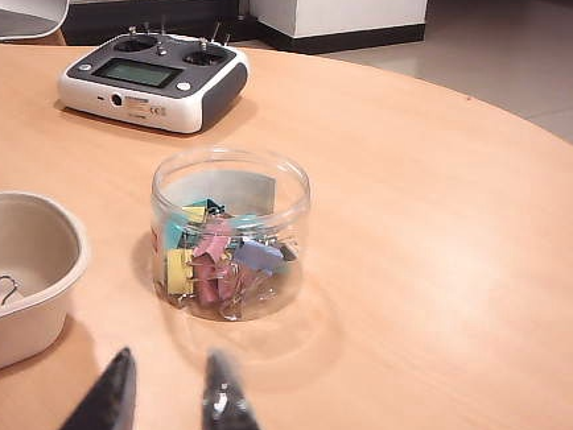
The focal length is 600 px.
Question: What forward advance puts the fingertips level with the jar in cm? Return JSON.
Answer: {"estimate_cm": 18.9}

